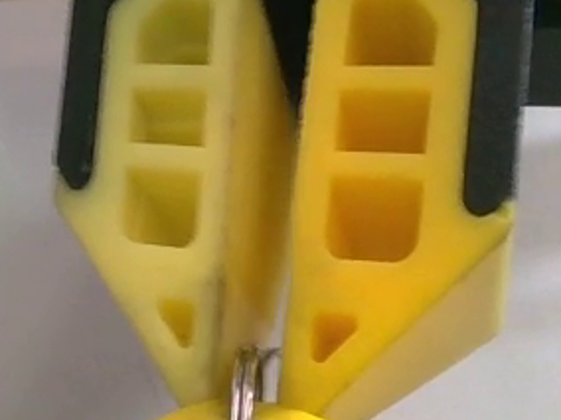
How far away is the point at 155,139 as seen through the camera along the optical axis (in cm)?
10.8

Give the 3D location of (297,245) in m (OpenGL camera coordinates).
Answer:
(0.002, -0.004, -0.095)

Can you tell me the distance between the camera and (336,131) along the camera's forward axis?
0.316ft

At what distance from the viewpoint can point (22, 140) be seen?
0.515m

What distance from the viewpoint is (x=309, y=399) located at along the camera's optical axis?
92mm

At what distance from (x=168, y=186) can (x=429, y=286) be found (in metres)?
0.036

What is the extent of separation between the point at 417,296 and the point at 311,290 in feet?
0.041

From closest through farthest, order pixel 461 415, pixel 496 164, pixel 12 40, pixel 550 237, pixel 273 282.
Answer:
pixel 496 164 < pixel 273 282 < pixel 461 415 < pixel 550 237 < pixel 12 40

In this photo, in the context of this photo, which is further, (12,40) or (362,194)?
(12,40)

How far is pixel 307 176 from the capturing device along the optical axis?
9.6 cm

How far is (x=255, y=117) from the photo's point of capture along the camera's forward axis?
0.358ft

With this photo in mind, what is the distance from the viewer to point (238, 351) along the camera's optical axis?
0.332 ft

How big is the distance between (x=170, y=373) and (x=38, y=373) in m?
0.280

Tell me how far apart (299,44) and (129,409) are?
239mm

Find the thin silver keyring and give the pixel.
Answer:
(245, 391)

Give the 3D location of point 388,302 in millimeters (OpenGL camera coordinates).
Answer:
(12, -11, -91)

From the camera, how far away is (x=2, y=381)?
0.354 meters
